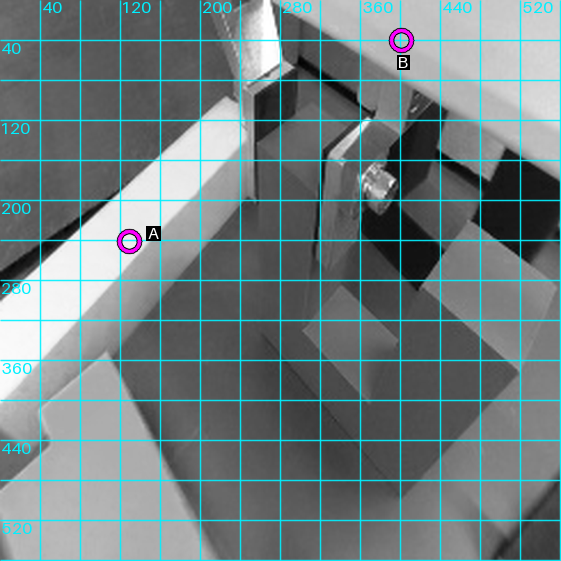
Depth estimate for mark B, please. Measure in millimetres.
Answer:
Close to 65 millimetres.
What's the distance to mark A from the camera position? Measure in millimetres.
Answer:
Estimated at 193 millimetres.
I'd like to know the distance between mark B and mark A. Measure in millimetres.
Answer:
About 165 millimetres apart.
